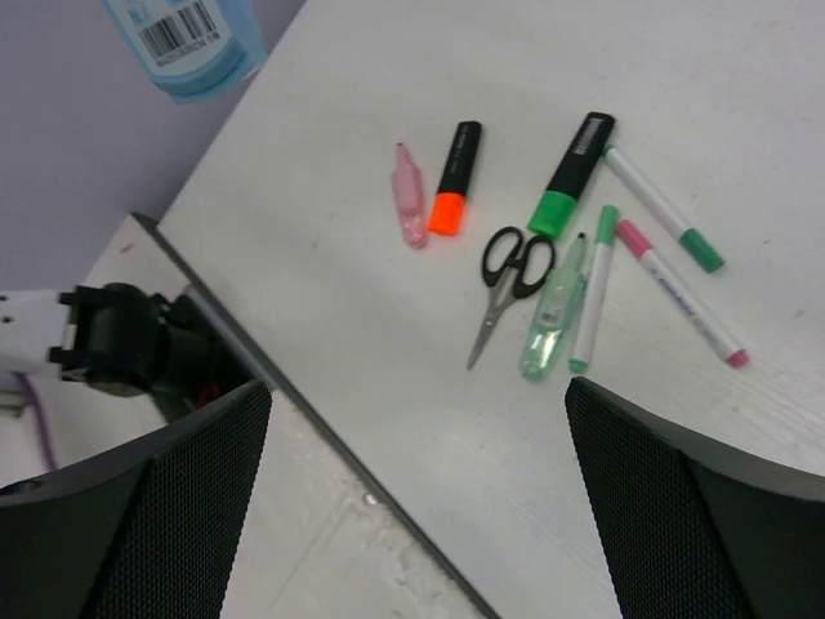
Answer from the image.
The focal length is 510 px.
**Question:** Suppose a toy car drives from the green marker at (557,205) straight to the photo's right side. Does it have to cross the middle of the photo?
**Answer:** no

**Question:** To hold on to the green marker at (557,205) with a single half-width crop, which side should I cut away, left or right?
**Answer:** left

